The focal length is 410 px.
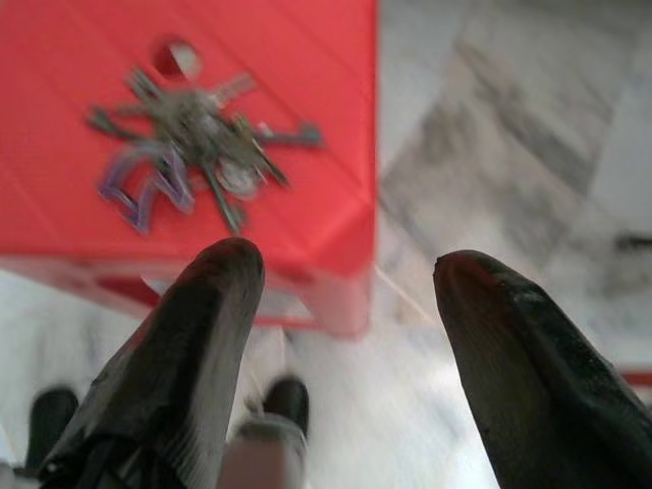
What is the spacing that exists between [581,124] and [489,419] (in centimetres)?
80.8

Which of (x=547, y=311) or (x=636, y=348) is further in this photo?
(x=636, y=348)

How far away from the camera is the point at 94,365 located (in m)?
0.638

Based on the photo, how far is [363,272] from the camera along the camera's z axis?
0.786ft

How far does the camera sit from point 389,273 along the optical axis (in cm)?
64.9

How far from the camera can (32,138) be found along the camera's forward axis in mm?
243

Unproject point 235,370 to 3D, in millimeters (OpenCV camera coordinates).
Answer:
(-18, 26, 83)

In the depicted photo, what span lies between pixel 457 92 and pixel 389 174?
0.206 m

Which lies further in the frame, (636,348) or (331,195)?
(636,348)

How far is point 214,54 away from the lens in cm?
25.0

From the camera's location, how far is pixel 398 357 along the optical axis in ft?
2.038

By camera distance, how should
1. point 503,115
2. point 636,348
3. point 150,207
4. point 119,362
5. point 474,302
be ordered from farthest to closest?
point 503,115, point 636,348, point 150,207, point 474,302, point 119,362

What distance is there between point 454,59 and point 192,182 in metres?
0.687

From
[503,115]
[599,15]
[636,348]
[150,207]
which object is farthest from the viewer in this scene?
[599,15]

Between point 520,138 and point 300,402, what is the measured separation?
0.563 meters

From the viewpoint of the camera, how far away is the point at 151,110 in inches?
9.22

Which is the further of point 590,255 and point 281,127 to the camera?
point 590,255

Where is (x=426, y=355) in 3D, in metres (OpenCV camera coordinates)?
(0.154, 0.173, 0.620)

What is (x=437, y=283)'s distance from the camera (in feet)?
0.335

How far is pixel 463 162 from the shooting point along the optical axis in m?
0.687

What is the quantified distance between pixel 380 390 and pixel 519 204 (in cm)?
37.0

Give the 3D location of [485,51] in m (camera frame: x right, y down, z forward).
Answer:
(0.304, -0.358, 0.770)

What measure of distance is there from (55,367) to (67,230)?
541 mm
